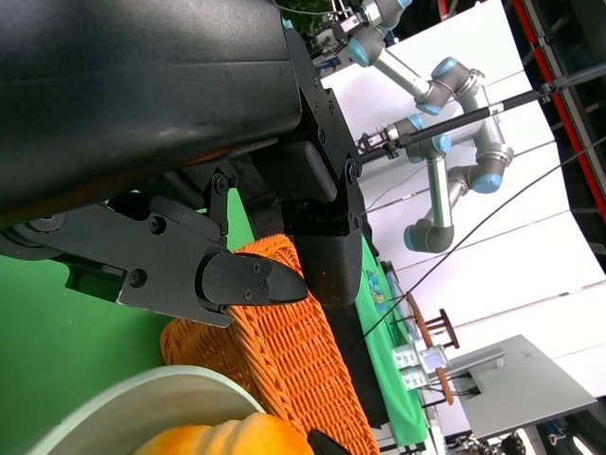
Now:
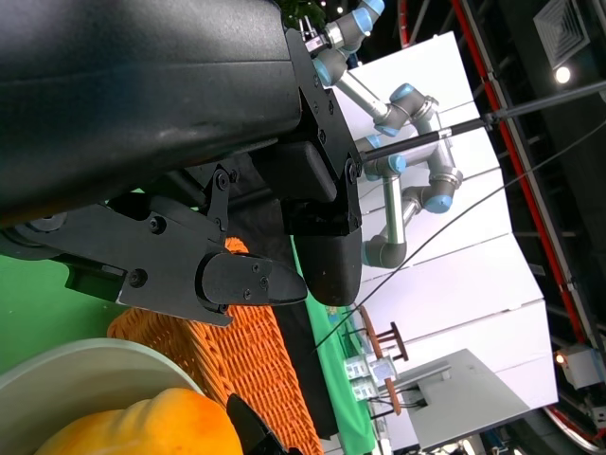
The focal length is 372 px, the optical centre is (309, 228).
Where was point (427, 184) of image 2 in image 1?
[474, 163]
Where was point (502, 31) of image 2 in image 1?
out of view
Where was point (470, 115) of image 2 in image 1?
[521, 87]
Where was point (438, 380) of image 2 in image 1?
[492, 367]
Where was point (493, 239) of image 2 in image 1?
[549, 218]
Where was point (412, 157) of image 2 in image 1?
[457, 136]
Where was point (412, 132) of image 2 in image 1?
[456, 108]
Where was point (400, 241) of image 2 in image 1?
[446, 224]
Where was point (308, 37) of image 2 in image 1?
[342, 17]
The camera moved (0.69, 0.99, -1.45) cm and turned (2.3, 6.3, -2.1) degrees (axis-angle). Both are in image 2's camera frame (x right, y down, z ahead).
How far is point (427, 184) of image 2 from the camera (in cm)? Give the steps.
Same point in image 1: (474, 163)
Lens distortion: small
Corrected for the turn = (474, 163) rotated by (-2.3, -6.3, 2.1) degrees = (428, 186)
Parallax in y = 186 - 184 = 2 px, too small to triangulate
Depth ~ 179.7 cm
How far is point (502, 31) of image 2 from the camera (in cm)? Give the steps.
Same point in image 1: out of view, so can't triangulate
Depth ~ 354.7 cm
